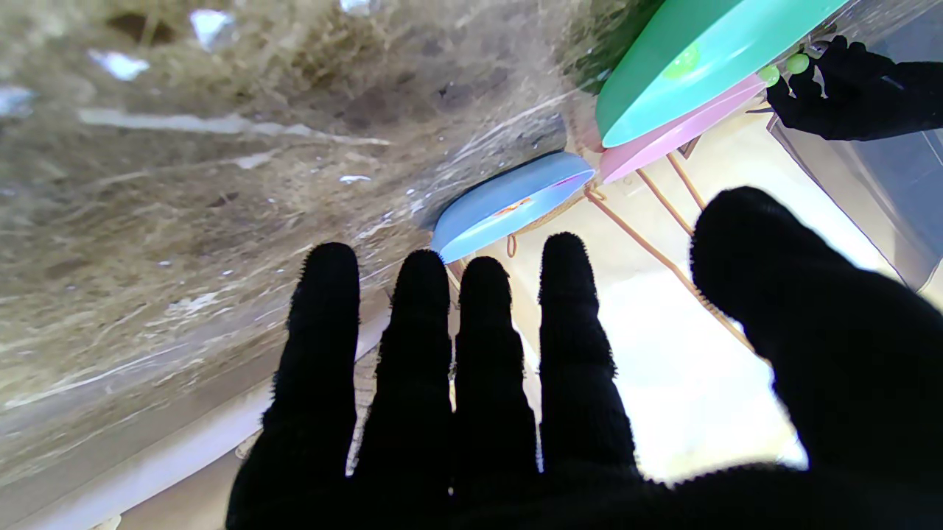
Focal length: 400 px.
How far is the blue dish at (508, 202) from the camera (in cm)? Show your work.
True span ≈ 12.0 cm
Edge pixels: (430, 241), (588, 163)
Apparent span = √((588 − 430)² + (241 − 163)²) = 176 px
Distance = focal length × true span / apparent span = 400 × 12.0 / 176 = 27.3 cm
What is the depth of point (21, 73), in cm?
6.6
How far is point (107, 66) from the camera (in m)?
0.07
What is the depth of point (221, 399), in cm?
49.1
